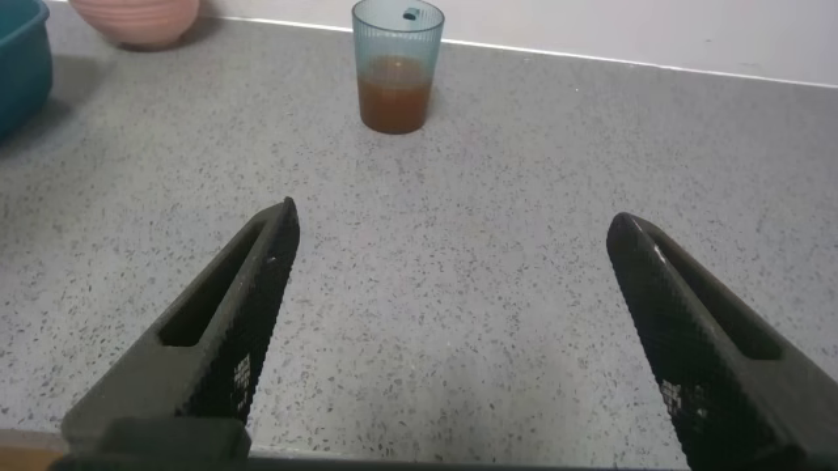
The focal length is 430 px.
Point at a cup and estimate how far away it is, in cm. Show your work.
Pixel: (402, 43)
Edge pixels: (356, 67), (434, 67)
Size in the image = 434 - 356 = 78 px
Physical size ~ 7.2 cm
Distance from the camera = focal length * physical size / size in the image = 430 * 7.2 / 78 = 39.7 cm
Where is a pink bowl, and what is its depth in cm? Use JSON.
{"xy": [144, 24], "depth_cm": 48.0}
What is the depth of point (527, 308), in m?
0.308
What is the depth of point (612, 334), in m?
0.298
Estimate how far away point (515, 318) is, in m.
0.300
